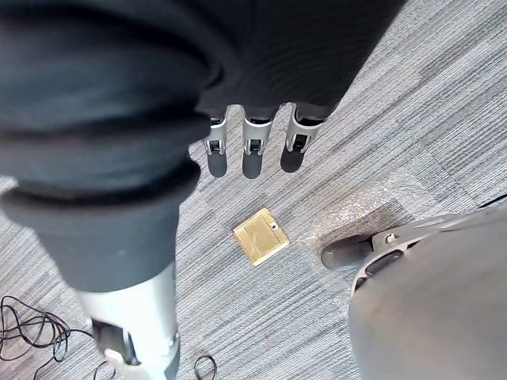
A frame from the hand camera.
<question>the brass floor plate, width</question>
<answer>About 0.114 metres</answer>
